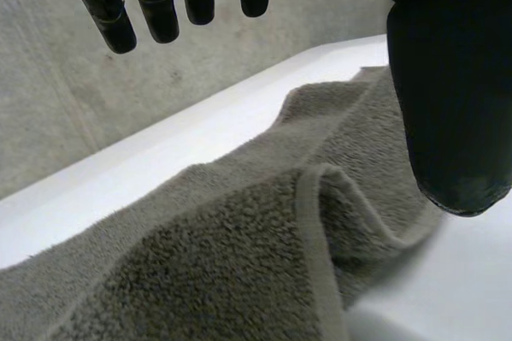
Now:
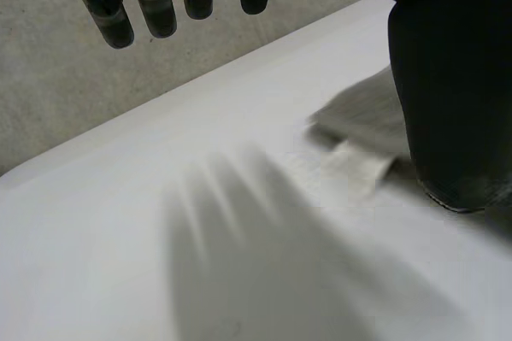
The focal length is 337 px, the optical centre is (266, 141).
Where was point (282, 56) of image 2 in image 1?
[101, 172]
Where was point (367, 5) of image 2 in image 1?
[202, 108]
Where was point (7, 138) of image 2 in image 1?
out of view
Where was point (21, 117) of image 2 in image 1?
out of view
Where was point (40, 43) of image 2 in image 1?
out of view
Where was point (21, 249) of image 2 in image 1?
out of view
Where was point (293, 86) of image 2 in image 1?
[91, 221]
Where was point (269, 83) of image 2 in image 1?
[70, 214]
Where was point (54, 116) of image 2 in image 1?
out of view
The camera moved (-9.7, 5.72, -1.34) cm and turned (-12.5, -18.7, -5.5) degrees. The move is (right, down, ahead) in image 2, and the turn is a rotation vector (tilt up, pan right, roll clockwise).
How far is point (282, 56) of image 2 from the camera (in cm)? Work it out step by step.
Same point in image 1: (101, 172)
Lens distortion: small
Without the rotation = (101, 172) rotated by (12.5, 18.7, 5.5) degrees = (223, 89)
Shift in x = 223 − 282 = -59 px
Pixels from centre = 223 − 266 = -43 px
Depth = (focal length × move right − pixels from centre × move ahead) / shift = (337 × (-9.7) − (-43) × (-1.34)) / (-59) = (-3268.9 − 57.62) / (-59) = -3326.52 / (-59) = 56.4 cm
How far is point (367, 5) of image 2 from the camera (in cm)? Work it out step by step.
Same point in image 1: (202, 108)
Lens distortion: small
Without the rotation = (202, 108) rotated by (12.5, 18.7, 5.5) degrees = (320, 30)
Shift in x = 320 − 367 = -47 px
Pixels from centre = 320 − 266 = 54 px
Depth = (focal length × move right − pixels from centre × move ahead) / shift = (337 × (-9.7) − 54 × (-1.34)) / (-47) = (-3268.9 − (-72.36)) / (-47) = -3196.54 / (-47) = 68.0 cm
